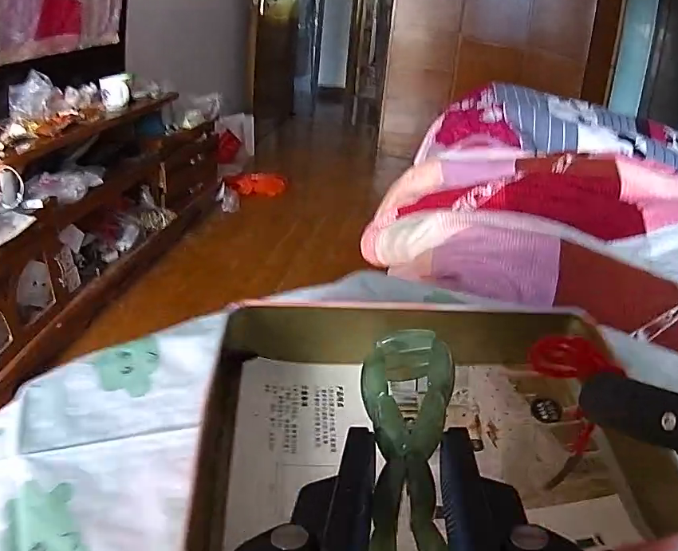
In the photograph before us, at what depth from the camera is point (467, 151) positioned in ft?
3.317

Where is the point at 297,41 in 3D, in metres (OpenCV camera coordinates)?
(-0.366, -1.840, 3.548)

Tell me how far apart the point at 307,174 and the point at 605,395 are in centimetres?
256.5

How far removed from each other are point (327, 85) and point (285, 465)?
425.3 cm

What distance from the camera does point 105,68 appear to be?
4.997 ft

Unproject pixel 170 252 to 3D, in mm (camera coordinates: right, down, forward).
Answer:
(-618, -91, 1716)

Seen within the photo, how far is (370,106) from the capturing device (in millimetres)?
3739

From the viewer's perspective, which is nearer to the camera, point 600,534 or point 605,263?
point 600,534

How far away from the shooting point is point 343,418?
0.242 meters

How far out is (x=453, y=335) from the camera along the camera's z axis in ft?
0.870

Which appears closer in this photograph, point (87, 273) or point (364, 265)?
point (87, 273)

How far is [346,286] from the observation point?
1.148 ft

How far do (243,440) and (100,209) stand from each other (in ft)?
4.637

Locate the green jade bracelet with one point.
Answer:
[405,468]

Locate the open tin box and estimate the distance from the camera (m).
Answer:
(214, 428), 0.196 m

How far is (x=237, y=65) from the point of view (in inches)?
109.48

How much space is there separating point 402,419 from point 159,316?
1.375m

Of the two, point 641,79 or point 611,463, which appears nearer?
point 611,463

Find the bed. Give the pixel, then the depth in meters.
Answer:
(637, 221), 0.637 meters

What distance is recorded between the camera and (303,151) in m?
3.007
